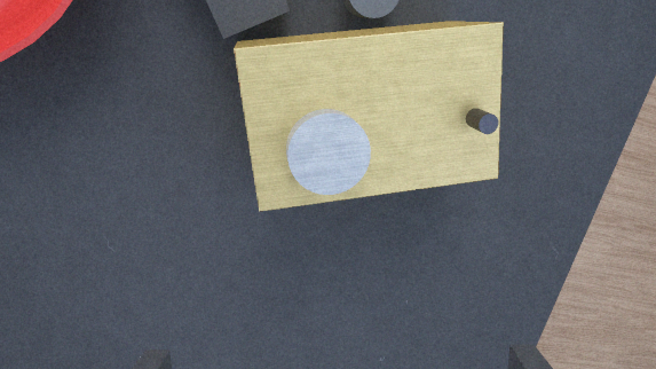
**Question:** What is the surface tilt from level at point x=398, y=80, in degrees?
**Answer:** 0

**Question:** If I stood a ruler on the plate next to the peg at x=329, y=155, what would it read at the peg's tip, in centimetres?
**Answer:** 1.1

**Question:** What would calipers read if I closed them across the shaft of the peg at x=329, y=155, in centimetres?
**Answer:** 3.6

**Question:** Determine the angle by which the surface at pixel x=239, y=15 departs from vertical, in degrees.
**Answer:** 90

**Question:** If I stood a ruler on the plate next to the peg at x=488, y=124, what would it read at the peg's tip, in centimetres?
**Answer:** 1.5

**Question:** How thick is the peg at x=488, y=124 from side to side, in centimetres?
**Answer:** 0.9

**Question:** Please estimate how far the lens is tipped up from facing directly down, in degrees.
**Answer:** 20

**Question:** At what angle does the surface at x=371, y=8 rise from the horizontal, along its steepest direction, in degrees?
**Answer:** 0

